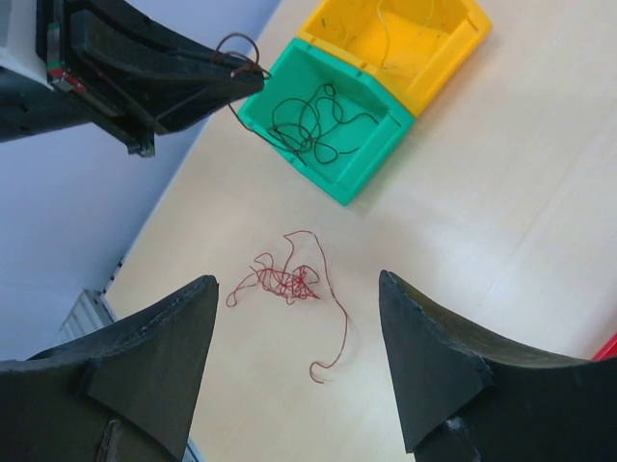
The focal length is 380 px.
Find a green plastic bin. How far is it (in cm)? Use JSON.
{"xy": [305, 71], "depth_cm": 47.9}
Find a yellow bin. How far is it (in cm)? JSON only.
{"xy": [410, 43], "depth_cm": 45.3}
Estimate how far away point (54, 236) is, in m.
0.61
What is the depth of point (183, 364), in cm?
10.9
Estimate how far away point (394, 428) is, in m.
0.36
